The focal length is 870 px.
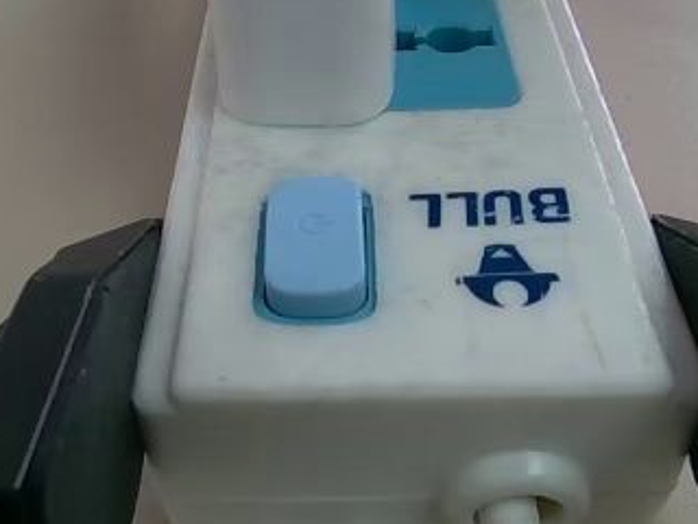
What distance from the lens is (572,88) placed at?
0.12 metres

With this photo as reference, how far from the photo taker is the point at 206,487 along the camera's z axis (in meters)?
0.09

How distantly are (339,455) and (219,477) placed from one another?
13mm

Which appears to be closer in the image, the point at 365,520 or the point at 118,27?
the point at 365,520

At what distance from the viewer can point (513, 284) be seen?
0.09 m

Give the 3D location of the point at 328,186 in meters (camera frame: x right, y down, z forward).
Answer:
(-0.002, -0.009, 0.098)

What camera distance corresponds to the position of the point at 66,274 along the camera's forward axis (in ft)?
0.28

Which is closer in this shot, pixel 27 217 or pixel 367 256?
pixel 367 256

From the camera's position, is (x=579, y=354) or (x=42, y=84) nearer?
(x=579, y=354)

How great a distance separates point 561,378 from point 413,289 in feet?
0.06

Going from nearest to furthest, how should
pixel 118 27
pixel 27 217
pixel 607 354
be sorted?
pixel 607 354 < pixel 27 217 < pixel 118 27

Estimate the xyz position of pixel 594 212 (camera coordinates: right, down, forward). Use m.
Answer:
(0.028, -0.006, 0.099)

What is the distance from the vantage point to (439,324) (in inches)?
3.46

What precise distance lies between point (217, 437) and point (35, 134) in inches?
3.82

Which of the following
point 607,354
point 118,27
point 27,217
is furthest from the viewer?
point 118,27

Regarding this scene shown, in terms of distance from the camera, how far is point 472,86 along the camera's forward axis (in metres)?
0.12

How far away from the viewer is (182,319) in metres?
0.09

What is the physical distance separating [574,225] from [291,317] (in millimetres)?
34

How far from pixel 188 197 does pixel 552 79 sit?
52mm

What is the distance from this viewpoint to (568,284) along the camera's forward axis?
0.09m

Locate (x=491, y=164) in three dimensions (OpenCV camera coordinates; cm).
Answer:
(1.7, -1.2, 10.5)

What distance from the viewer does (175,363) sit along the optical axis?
3.35 inches

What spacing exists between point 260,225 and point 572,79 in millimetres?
50
